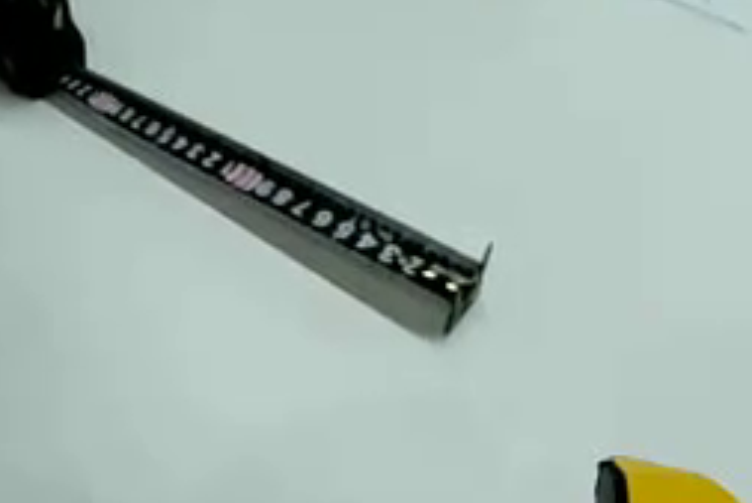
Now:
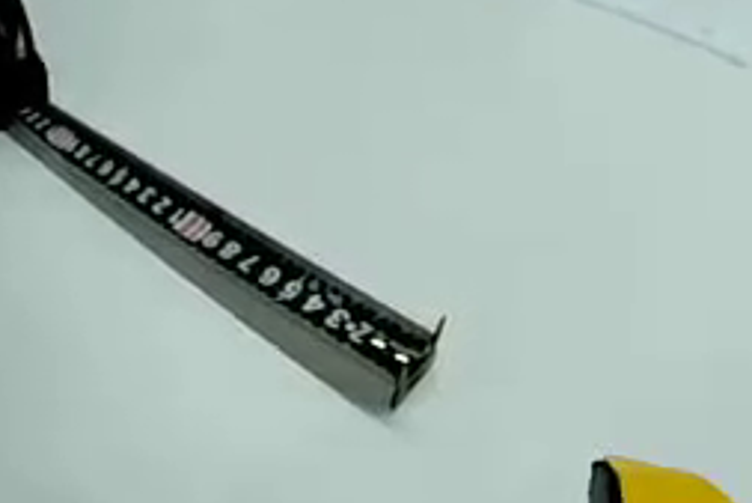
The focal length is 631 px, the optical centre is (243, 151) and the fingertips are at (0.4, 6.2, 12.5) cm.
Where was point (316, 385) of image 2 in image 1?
[370, 317]
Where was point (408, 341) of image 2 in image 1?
[457, 270]
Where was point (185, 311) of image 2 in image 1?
[238, 256]
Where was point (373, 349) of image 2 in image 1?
[425, 280]
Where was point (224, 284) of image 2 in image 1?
[279, 228]
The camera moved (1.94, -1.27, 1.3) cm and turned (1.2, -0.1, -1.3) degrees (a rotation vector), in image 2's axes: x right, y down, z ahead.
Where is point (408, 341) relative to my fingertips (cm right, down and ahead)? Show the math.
Match in image 1: (457, 270)
Lens distortion: small
With the camera's turn undone = (457, 270) rotated by (-1.2, 0.1, 1.3) degrees = (456, 289)
Parallax in y = 289 − 341 = -52 px
Pixels from centre = 289 − 151 = 138 px
Depth = (focal length × move down − pixels from centre × move ahead) / parallax = (631 × (-1.27) − 138 × 1.3) / (-52) = (-801.37 − 179.4) / (-52) = -980.77 / (-52) = 18.9 cm
Right of the camera ≈ 5.2 cm
Down from the camera ≈ 6.0 cm
From the fingertips = (right, down, depth) − fingertips = (5.2, 6.0, 18.9) − (0.4, 6.2, 12.5) = (4.8, -0.2, 6.4) cm
Between the fingers? no
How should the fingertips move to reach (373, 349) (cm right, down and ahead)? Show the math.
Match in image 1: (425, 280)
Lens distortion: small
With the camera's turn undone = (425, 280) rotated by (-1.2, 0.1, 1.3) degrees = (424, 298)
Parallax in x = 424 − 373 = 51 px
Pixels from centre = 424 − 243 = 181 px
Depth = (focal length × move right − pixels from centre × move ahead) / parallax = (631 × 1.94 − 181 × 1.3) / 51 = (1224.14 − 235.3) / 51 = 988.84 / 51 = 19.4 cm
Right of the camera ≈ 4.2 cm
Down from the camera ≈ 6.4 cm
From the fingertips = (right, down, depth) − fingertips = (4.2, 6.4, 19.4) − (0.4, 6.2, 12.5) = (3.8, 0.2, 6.9) cm
Between the fingers? no
